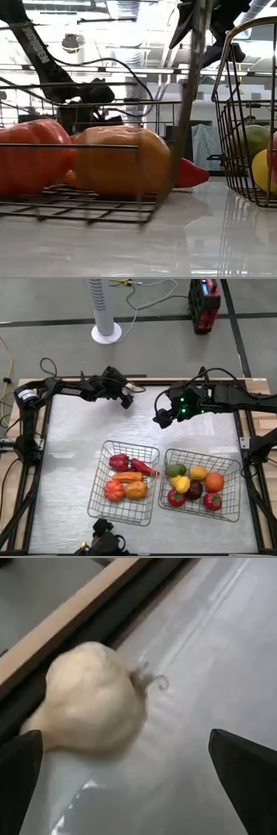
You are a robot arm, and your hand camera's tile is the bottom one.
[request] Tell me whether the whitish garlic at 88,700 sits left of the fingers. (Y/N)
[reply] Y
